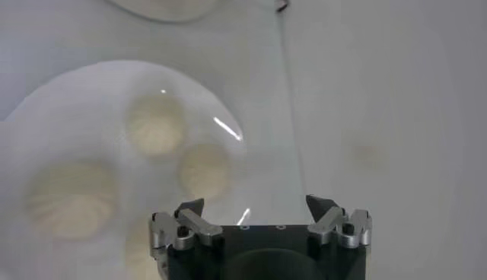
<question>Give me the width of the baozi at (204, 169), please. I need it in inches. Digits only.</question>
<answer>3.2</answer>
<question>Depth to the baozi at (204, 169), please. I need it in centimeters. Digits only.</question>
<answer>38.3</answer>
